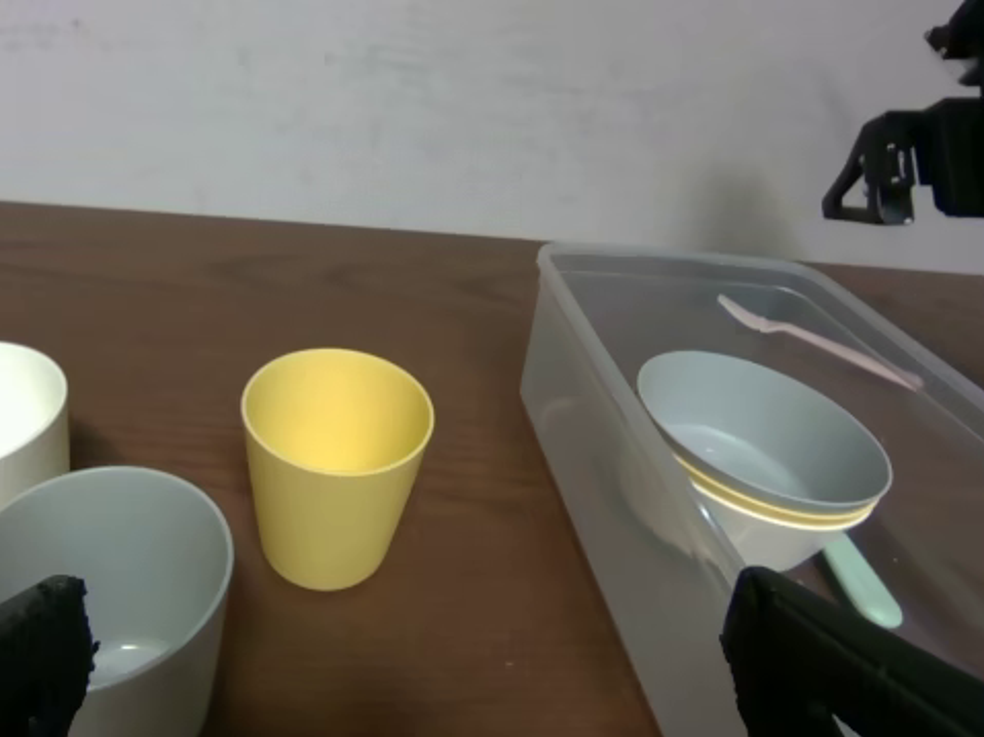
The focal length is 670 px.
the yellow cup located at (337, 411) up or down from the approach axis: down
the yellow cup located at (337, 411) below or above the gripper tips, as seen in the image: above
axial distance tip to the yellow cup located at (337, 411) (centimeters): 19.2
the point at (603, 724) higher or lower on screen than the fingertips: lower
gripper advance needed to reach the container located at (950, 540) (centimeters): 17.3
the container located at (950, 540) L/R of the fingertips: right
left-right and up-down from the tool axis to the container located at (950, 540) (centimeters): 26.0 to the right; 13.5 down
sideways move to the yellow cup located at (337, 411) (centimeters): 2.6 to the left
